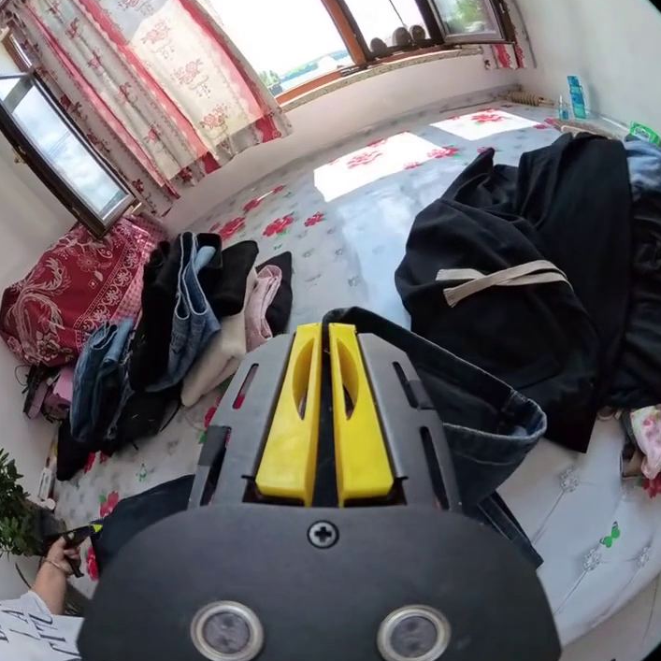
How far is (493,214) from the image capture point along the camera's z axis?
1.675 feet

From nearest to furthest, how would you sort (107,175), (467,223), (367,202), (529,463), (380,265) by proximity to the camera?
1. (529,463)
2. (467,223)
3. (380,265)
4. (367,202)
5. (107,175)

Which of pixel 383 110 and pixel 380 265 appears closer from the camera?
pixel 380 265

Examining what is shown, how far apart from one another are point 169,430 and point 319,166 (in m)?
1.491

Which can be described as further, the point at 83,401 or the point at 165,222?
the point at 165,222

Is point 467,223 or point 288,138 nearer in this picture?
point 467,223

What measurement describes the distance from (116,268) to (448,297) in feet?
5.630

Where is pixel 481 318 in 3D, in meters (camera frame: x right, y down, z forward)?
(0.259, -0.021, 0.410)

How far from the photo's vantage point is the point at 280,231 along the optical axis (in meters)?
1.051

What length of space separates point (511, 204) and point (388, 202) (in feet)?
1.442

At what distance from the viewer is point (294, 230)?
100.8 centimetres

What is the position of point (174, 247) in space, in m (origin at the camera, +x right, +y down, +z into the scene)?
(-0.359, -0.193, 0.522)

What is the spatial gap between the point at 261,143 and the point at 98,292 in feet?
4.250

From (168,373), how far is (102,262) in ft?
3.908

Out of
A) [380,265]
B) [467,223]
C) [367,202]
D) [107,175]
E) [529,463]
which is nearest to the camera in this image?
[529,463]

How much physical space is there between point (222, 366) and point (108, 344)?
0.393m

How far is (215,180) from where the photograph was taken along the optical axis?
145.5cm

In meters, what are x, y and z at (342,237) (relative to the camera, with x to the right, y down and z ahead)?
(0.042, -0.309, 0.844)

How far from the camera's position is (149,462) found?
611mm

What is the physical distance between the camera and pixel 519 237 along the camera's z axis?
0.410 metres

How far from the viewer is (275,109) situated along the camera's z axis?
1.170m

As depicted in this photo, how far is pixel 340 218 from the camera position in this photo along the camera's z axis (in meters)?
0.924

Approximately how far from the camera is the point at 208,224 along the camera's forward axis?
151.8 centimetres
